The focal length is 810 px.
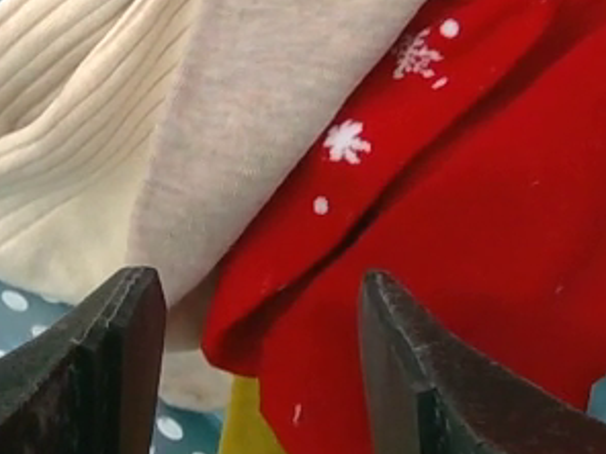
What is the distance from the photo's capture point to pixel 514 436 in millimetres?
74

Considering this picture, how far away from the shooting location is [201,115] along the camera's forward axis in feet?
0.604

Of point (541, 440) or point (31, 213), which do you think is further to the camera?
point (31, 213)

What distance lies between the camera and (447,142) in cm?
17.2

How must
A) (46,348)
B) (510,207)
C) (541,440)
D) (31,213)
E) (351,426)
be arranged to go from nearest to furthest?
(541,440), (46,348), (510,207), (351,426), (31,213)

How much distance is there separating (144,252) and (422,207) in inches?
2.56

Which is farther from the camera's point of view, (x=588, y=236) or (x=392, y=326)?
(x=588, y=236)

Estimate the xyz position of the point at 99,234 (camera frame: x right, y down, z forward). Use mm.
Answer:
(-61, 2, 240)

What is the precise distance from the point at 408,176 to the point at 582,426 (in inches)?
4.04

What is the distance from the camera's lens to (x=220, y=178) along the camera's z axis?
0.599 feet

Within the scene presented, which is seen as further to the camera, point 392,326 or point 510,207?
point 510,207

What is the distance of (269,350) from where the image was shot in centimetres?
19.7

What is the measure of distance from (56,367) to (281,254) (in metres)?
0.097

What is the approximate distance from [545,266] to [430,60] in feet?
0.166

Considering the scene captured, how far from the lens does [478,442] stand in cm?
7.1

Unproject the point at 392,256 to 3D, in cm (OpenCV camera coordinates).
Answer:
(1.9, 0.6, 17.5)

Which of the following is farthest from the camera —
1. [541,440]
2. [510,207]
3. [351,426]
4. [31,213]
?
[31,213]

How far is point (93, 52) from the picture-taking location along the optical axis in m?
0.207

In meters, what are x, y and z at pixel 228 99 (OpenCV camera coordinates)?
(-0.017, -0.029, 0.183)

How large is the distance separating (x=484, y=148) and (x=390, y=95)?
0.026 m

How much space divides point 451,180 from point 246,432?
9.3 cm

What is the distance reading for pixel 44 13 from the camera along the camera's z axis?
7.91 inches

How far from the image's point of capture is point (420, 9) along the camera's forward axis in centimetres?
18.1
